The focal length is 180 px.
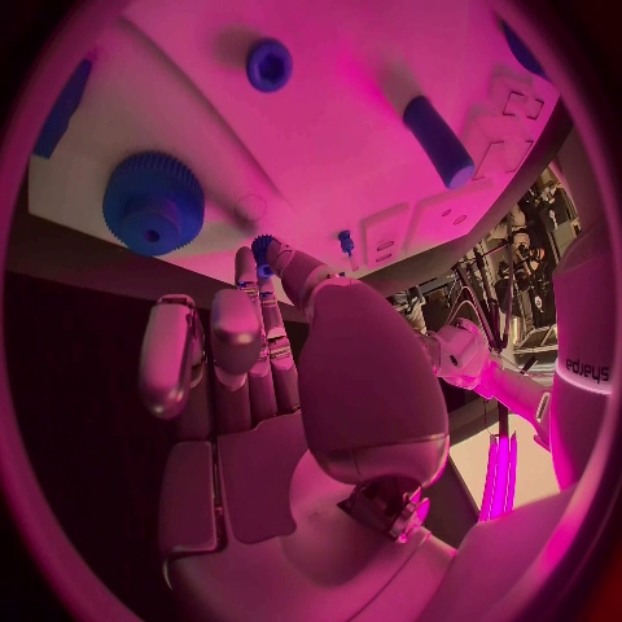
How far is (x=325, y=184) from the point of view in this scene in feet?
0.333

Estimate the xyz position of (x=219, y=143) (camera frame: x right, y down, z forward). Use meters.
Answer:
(-0.041, -0.064, 0.063)

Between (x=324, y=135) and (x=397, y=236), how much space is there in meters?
0.155

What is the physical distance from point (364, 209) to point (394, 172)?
0.040 meters

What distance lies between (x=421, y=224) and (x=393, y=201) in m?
0.067

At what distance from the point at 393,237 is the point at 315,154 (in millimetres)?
148

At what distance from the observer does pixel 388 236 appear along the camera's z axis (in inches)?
7.14

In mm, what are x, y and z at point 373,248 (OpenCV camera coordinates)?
(84, -62, 201)

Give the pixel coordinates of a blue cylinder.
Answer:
[438, 141]

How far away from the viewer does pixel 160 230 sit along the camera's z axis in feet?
0.224

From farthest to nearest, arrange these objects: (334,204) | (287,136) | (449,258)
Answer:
(449,258)
(334,204)
(287,136)

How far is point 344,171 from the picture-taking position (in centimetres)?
9.3

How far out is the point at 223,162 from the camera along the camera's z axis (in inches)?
2.87

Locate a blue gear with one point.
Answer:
[154,200]

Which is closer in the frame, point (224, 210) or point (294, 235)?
point (224, 210)

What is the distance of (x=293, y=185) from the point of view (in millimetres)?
94

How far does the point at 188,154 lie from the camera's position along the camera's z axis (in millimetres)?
61

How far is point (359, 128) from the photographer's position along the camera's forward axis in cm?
6.5

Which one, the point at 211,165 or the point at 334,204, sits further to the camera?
the point at 334,204
